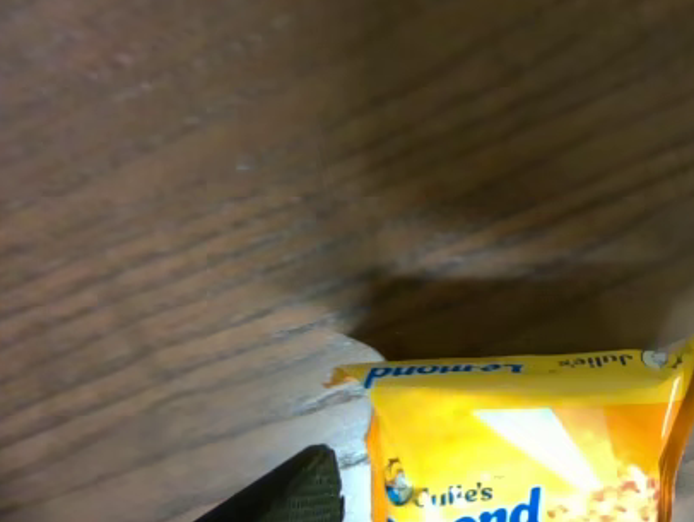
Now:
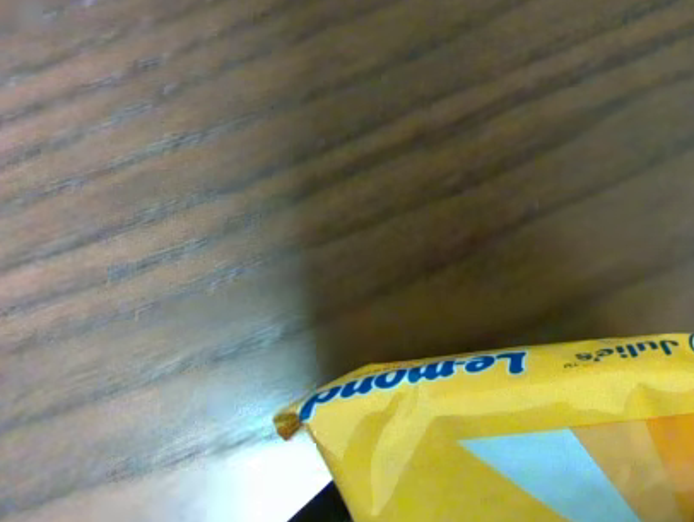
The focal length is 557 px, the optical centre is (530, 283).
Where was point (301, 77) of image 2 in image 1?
[413, 196]
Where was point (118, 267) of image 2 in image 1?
[280, 328]
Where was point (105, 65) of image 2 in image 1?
[281, 191]
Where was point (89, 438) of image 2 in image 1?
[252, 450]
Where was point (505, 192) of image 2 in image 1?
[558, 277]
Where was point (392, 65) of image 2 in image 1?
[477, 187]
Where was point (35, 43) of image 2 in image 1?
[238, 178]
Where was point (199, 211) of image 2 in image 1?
[337, 289]
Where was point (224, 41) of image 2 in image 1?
[361, 173]
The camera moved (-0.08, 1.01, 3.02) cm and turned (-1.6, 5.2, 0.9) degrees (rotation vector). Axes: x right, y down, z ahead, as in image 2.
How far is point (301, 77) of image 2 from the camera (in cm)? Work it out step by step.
In image 1: (413, 196)
Lens distortion: small
Without the rotation = (413, 196) rotated by (1.6, -5.2, -0.9) degrees = (357, 180)
Parallax in y = 180 - 77 = 103 px
Pixels from centre = 180 - 283 = -103 px
Depth = (focal length * move down - pixels from centre * move ahead) / parallax = (557 * 1.01 - (-103) * 3.02) / 103 = (562.57 - (-311.06)) / 103 = 873.63 / 103 = 8.5 cm
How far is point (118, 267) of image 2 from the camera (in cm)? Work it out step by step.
In image 1: (280, 328)
Lens distortion: small
Without the rotation = (280, 328) rotated by (1.6, -5.2, -0.9) degrees = (218, 319)
Parallax in x = 218 - 118 = 100 px
Pixels from centre = 218 - 530 = -312 px
Depth = (focal length * move right - pixels from centre * move ahead) / parallax = (557 * (-0.08) - (-312) * 3.02) / 100 = (-44.56 - (-942.24)) / 100 = 897.68 / 100 = 9.0 cm
